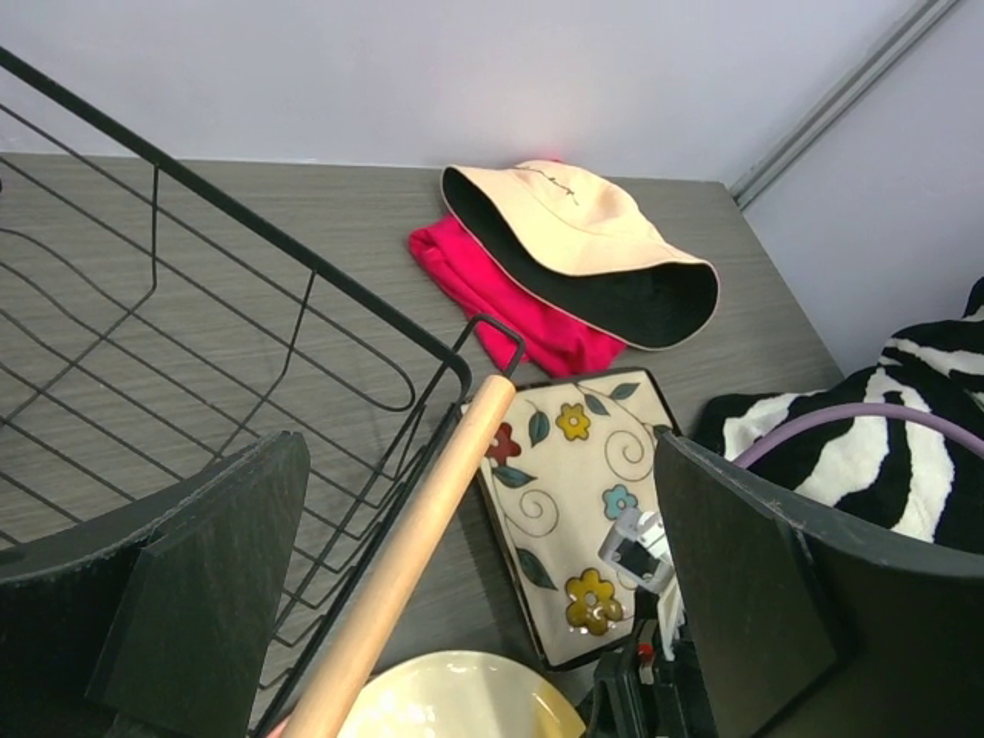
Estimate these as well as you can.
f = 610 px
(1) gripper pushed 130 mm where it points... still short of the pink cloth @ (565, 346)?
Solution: yes
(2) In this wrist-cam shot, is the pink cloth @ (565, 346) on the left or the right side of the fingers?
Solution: right
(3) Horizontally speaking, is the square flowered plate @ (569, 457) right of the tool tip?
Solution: yes
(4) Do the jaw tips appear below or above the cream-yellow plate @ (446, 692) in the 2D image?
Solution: above
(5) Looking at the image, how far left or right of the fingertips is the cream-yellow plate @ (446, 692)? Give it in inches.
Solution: 1.1 in to the left
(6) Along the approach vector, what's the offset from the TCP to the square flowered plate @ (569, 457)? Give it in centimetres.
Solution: 18.5 cm
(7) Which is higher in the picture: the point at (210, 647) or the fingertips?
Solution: the fingertips
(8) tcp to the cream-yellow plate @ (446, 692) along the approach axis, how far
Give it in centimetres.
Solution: 1.1 cm
